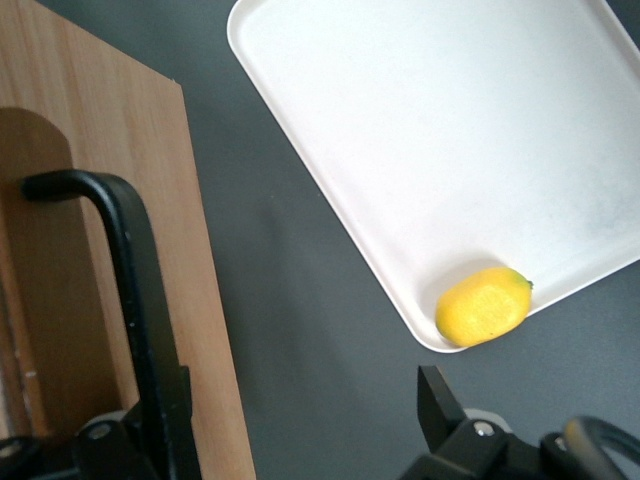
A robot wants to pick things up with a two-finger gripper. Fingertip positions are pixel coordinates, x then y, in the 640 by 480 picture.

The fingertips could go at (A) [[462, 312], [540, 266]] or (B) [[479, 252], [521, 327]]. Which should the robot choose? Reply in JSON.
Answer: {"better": "B", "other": "finger_hits_object"}

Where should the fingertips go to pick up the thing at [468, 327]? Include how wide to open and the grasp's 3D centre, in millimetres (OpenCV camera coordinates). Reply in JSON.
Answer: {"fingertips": [[454, 257], [496, 347]], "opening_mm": 89, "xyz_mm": [133, 55, 339]}

